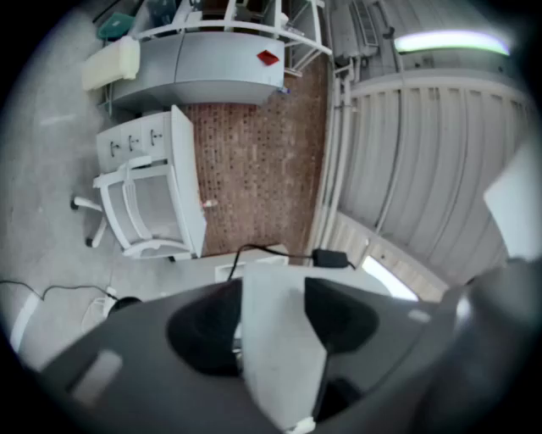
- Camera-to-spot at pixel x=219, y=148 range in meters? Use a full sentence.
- The spot at pixel x=219, y=148 has a depth from the camera of 1.34m.
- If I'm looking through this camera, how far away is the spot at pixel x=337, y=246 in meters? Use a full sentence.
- The spot at pixel x=337, y=246 appears at a camera distance of 2.25m.
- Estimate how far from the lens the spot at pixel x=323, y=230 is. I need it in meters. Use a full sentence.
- The spot at pixel x=323, y=230 sits 2.10m from the camera.
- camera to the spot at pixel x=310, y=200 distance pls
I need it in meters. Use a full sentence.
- The distance from the camera to the spot at pixel x=310, y=200 is 2.11m.
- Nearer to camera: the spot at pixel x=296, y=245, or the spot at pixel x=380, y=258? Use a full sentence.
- Between the spot at pixel x=296, y=245 and the spot at pixel x=380, y=258, the one closer to the camera is the spot at pixel x=380, y=258.
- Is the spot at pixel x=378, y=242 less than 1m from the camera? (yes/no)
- No
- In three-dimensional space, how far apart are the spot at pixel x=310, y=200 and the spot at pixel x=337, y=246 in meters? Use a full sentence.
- The Euclidean distance from the spot at pixel x=310, y=200 to the spot at pixel x=337, y=246 measures 1.04m.
